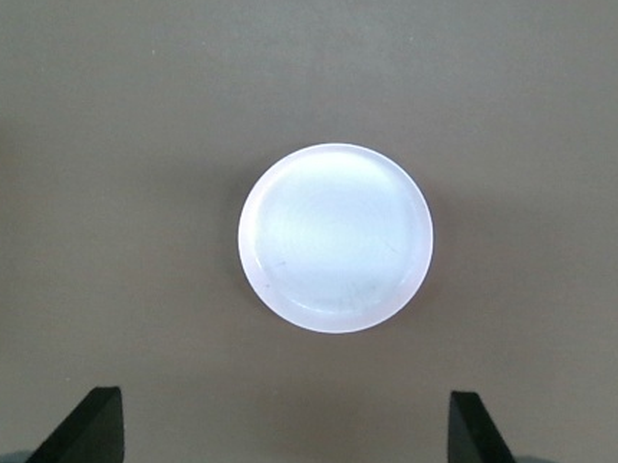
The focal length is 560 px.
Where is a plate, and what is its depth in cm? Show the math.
Pixel: (334, 235)
Endpoints: (239, 238), (431, 238)
Span in the image = 431 - 239 = 192 px
True span ≈ 18.4 cm
Distance from the camera = focal length * true span / span in the image = 560 * 18.4 / 192 = 53.7 cm
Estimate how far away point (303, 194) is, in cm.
53.6
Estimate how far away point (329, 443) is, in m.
0.586
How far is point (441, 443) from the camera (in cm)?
58.2
